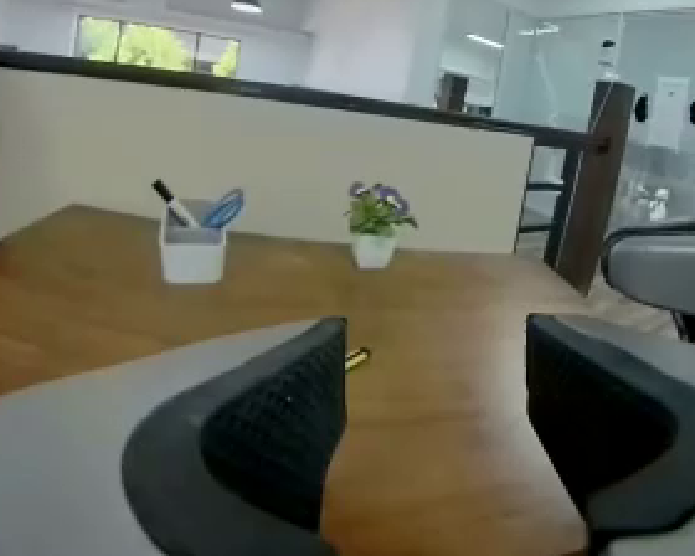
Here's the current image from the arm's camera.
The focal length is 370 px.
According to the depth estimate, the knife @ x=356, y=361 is 18.2 inches from the camera.
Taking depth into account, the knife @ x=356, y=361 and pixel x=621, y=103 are 65.3 inches apart.
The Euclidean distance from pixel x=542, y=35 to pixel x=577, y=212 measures 127.3 inches.
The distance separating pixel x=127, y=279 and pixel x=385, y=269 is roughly 16.3 inches.
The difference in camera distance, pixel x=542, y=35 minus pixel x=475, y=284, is 102.3 inches.
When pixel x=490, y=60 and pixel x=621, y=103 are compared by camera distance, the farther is pixel x=490, y=60.
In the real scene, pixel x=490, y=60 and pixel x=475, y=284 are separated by 155.8 inches, point to point.
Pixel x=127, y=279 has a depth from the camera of 22.2 inches.
